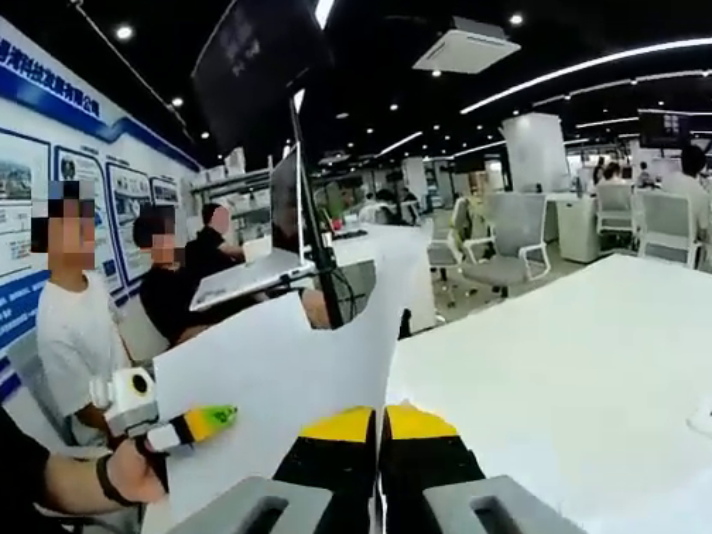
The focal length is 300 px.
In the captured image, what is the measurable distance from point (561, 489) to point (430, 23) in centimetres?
342.6

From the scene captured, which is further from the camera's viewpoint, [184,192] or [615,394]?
[184,192]

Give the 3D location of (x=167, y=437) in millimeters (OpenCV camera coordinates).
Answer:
(-180, 155, 201)

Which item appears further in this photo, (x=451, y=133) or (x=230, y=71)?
(x=451, y=133)

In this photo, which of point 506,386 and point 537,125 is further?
point 537,125

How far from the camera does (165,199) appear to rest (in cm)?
315.7

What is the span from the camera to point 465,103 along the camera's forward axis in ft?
14.552

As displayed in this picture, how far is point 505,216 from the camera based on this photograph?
87.97 inches

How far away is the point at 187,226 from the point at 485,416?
4535 mm

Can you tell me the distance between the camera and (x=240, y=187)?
14.938 feet

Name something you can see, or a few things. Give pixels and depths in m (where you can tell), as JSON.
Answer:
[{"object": "white table", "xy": [603, 369], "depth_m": 0.276}, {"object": "dark monitor", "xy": [257, 58], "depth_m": 0.529}, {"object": "printing papers", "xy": [279, 369]}]

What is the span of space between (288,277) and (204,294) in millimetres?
196

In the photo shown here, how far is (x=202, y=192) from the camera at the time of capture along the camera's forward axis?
4422mm

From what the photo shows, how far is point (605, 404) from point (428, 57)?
3.397 metres

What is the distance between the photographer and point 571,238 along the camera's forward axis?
2730 mm

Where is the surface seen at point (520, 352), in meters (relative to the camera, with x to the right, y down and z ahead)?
(0.245, 0.128, 0.383)

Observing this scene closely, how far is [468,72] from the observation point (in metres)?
2.945

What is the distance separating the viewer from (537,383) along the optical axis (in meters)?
0.307
